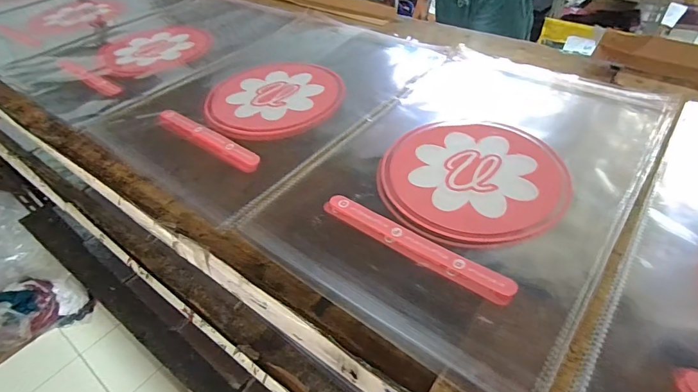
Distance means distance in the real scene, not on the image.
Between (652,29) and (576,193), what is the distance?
2.366m

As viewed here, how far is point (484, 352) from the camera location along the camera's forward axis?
23.5 cm

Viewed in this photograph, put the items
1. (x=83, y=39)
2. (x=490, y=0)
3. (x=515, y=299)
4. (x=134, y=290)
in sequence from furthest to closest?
1. (x=134, y=290)
2. (x=490, y=0)
3. (x=83, y=39)
4. (x=515, y=299)

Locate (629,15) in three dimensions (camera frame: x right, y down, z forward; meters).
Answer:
(1.540, -0.986, 2.122)

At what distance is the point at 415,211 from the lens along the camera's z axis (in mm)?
327

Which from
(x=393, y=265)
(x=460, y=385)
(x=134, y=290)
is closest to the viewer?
(x=460, y=385)

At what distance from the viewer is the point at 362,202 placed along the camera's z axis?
0.345 metres

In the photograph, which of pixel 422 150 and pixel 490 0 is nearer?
pixel 422 150

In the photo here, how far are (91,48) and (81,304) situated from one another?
155.7 centimetres

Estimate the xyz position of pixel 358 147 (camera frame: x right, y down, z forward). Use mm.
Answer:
(11, -49, 397)

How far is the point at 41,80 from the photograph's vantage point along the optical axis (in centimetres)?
55.3

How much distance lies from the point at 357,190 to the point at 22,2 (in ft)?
2.958

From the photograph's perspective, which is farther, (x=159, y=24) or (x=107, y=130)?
(x=159, y=24)

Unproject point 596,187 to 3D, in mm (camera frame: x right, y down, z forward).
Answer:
(210, -7, 324)

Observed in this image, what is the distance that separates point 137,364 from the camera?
179.4 cm

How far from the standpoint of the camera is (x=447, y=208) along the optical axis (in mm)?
327

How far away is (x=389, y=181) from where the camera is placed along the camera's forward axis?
35.6 cm

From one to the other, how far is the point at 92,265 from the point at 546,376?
5.115ft

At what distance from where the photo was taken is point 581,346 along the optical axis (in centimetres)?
23.1

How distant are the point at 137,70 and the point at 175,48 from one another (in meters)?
0.078

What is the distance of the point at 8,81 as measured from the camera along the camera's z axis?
1.884 feet

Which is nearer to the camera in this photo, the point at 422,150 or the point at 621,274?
the point at 621,274

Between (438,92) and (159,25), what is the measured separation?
50.1cm
